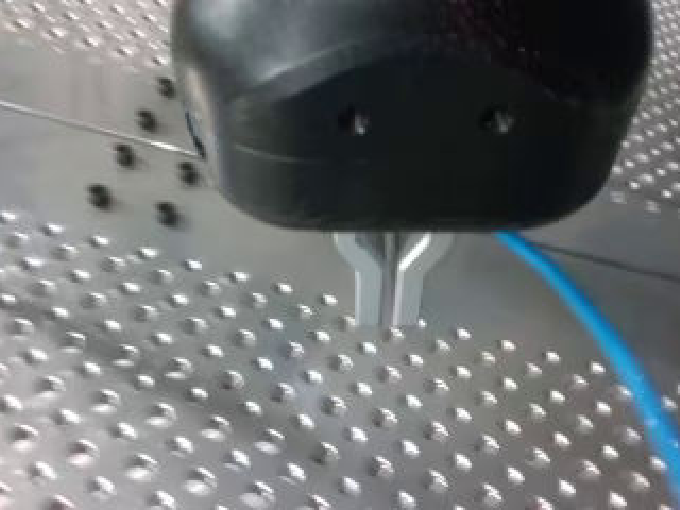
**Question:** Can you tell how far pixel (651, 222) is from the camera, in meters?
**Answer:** Approx. 0.360 m

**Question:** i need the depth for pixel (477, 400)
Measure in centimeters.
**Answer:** Approx. 25.9 cm

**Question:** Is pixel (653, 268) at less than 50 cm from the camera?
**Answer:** Yes

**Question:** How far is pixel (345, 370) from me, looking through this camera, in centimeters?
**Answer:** Approx. 25.7 cm

